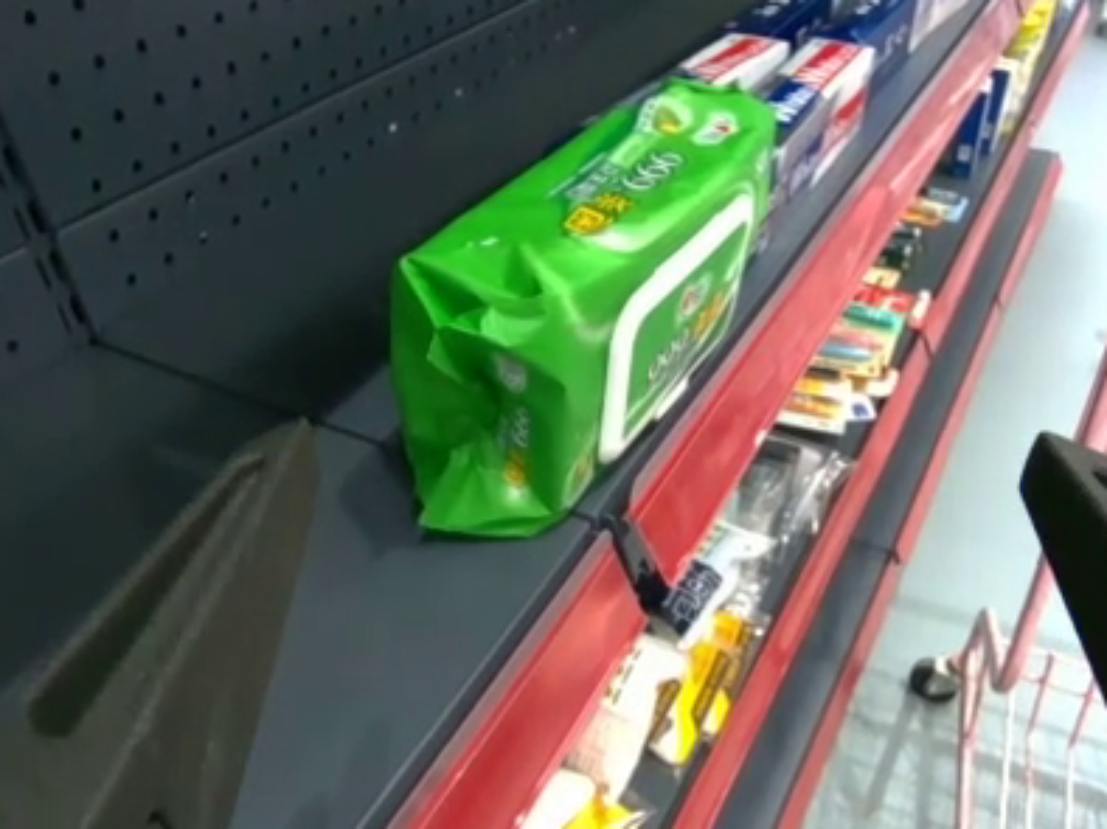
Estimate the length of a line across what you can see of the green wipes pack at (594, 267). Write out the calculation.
Actual span ≈ 21.1 cm
Opposite edges: (410, 468), (752, 96)
Span in the image = √((752 - 410)² + (468 - 96)²) = 505 px
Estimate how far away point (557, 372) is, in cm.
29.4
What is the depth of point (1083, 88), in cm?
287.6
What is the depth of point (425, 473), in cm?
34.6
